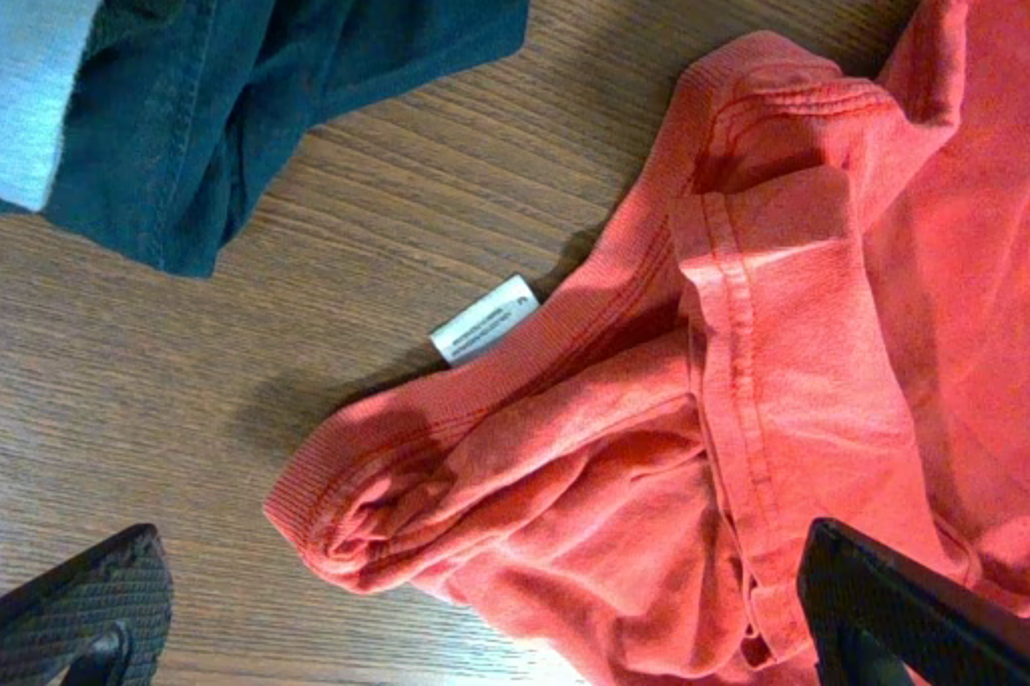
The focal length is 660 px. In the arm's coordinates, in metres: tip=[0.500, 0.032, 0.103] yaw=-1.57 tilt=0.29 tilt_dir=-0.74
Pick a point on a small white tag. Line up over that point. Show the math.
Small white tag: at (484, 321)
Going straight down, the gripper lands at: (419, 352)
Error right in the picture ≈ 0.020 m
Error up in the picture ≈ 0.009 m
Picture right, in the arm's axes = (cos(yaw), sin(yaw)) = (cos(-1.57), sin(-1.57)) = (0.001, -1.000)
Picture up, in the arm's axes = (-sin(yaw), cos(yaw)) = (1.000, 0.001)
Move = error right · picture right + error up · picture up = 0.020 · (0.001, -1.000) + 0.009 · (1.000, 0.001) = (0.009, -0.020) m
Target = tip + move = (0.500, 0.032) + (0.009, -0.020) = (0.509, 0.012) m
Length of the move = √(0.009² + (-0.020)²) = 0.022 m
Lined up to begin with (within 0.02 m)? 0.022 ≥ 0.02, so no
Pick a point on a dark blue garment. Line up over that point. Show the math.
Dark blue garment: at (280, 45)
Going straight down, the gripper lands at: (419, 352)
Error right in the picture ≈ -0.032 m
Error up in the picture ≈ 0.081 m
Picture right, in the arm's axes = (cos(yaw), sin(yaw)) = (cos(-1.57), sin(-1.57)) = (0.001, -1.000)
Picture up, in the arm's axes = (-sin(yaw), cos(yaw)) = (1.000, 0.001)
Move = error right · picture right + error up · picture up = -0.032 · (0.001, -1.000) + 0.081 · (1.000, 0.001) = (0.081, 0.032) m
Target = tip + move = (0.500, 0.032) + (0.081, 0.032) = (0.581, 0.064) m
Length of the move = √(0.081² + 0.032²) = 0.087 m
Lined up to begin with (within 0.02 m)? 0.087 ≥ 0.02, so no
